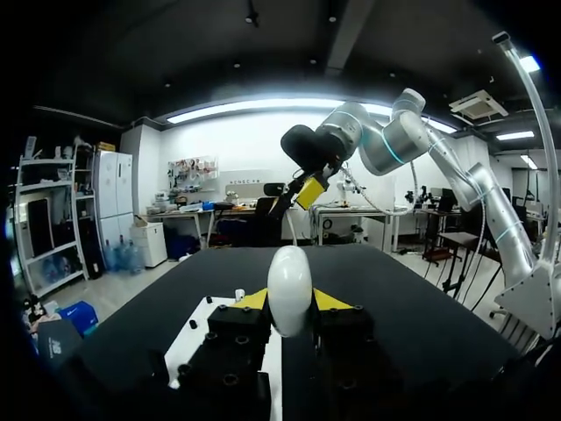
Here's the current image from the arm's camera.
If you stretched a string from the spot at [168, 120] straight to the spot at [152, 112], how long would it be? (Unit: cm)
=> 58.0 centimetres
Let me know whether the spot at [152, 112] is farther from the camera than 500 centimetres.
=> Nope
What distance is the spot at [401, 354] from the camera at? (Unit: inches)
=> 6.7 inches
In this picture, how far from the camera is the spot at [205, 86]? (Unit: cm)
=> 233.0 centimetres
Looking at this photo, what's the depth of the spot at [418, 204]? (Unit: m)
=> 2.536 metres
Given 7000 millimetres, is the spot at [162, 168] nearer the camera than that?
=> Yep
